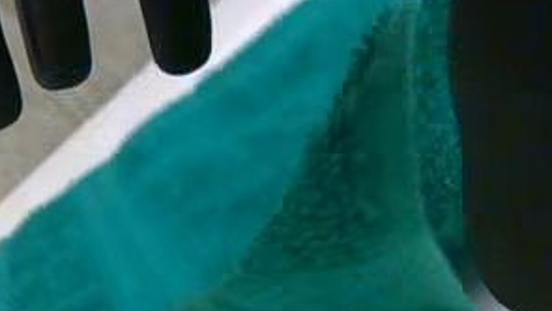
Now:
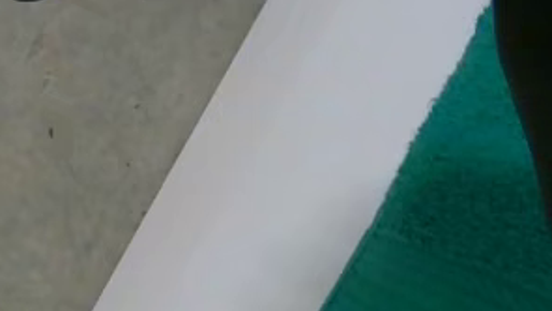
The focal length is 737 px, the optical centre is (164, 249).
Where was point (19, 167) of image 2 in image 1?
out of view
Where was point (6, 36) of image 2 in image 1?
out of view
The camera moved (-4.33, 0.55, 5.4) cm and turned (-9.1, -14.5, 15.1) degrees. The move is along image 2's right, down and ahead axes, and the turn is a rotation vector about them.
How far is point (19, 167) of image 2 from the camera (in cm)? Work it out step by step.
Same point in image 1: out of view, so can't triangulate
Depth ≈ 58.6 cm
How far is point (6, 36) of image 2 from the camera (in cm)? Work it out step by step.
Same point in image 1: out of view, so can't triangulate
Depth ≈ 56.5 cm
